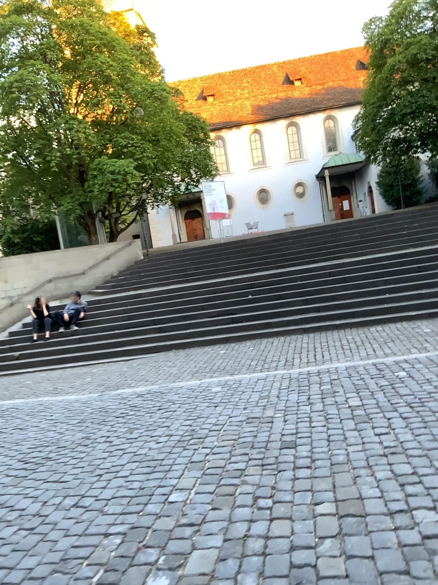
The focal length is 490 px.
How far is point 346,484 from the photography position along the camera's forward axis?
296cm

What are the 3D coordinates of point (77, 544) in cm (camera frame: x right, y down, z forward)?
(-80, 146, 277)

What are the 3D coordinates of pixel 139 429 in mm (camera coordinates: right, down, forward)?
(-779, 1417, 4828)

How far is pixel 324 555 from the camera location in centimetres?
228

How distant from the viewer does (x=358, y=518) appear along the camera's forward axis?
2.55m

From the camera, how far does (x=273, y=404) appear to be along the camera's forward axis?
5.00 meters

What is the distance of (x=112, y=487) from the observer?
3492mm

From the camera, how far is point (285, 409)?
15.7 feet

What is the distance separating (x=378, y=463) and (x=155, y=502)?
147cm

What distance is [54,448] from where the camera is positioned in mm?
4688

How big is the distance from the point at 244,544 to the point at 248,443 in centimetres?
147

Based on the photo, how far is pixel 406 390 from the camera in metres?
4.75

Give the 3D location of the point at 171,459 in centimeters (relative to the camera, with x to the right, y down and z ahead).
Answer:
(-37, 137, 386)

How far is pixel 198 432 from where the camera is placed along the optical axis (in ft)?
14.7
